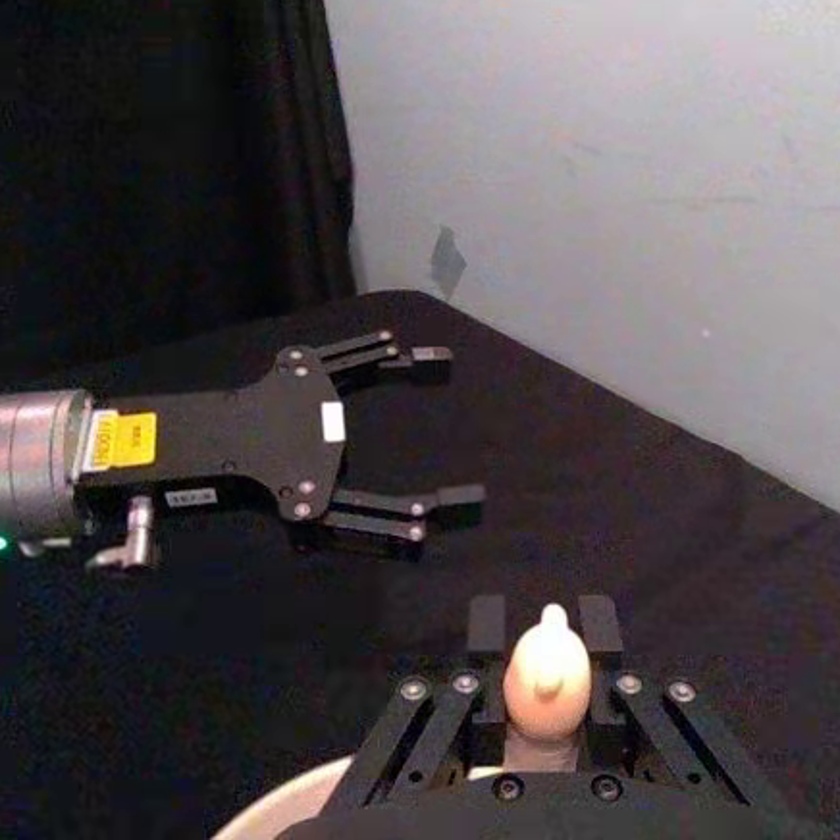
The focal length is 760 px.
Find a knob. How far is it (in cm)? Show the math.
Position in the image: (550, 669)
Endpoints: (508, 668), (591, 675)
Size in pixels = sqrt((591 - 508)^2 + (675 - 668)^2) = 83 px
Real size: about 1.4 cm
Depth = focal length * real size / size in pixels = 760 * 1.4 / 83 = 12.8 cm
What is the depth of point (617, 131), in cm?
51.9
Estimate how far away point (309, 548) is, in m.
0.289
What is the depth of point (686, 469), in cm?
49.6
